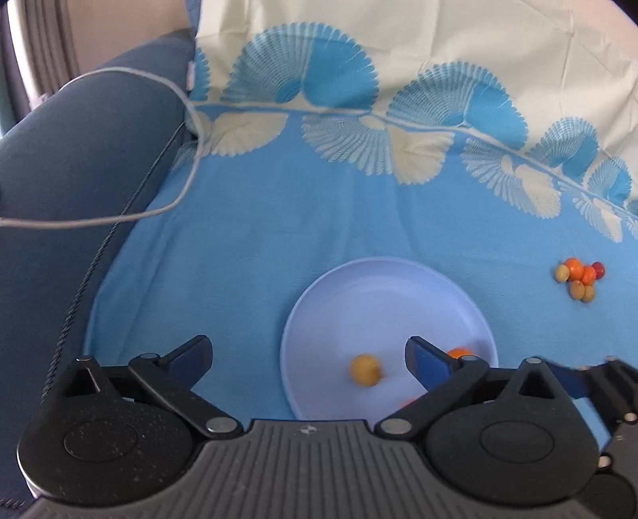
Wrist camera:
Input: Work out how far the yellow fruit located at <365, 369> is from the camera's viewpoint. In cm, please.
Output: That's 22.0 centimetres.
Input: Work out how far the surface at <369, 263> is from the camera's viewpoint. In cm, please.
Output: That's 27.4 centimetres.
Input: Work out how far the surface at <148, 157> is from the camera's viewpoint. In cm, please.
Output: That's 30.6 centimetres.
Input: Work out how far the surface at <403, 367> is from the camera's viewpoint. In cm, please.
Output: That's 23.5 centimetres.
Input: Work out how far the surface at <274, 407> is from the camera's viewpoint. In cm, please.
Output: That's 20.7 centimetres.
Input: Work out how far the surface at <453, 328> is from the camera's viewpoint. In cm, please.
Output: That's 25.4 centimetres.
